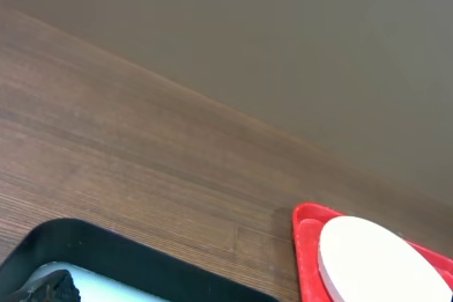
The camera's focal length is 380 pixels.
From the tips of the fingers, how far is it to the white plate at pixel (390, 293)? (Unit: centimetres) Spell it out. Thirty-six centimetres
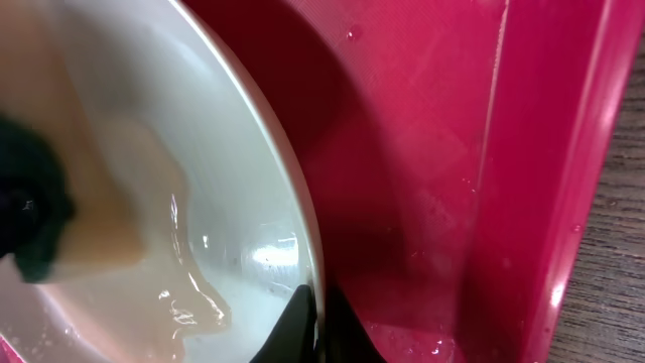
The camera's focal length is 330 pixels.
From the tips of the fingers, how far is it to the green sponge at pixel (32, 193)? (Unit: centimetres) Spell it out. Eleven centimetres
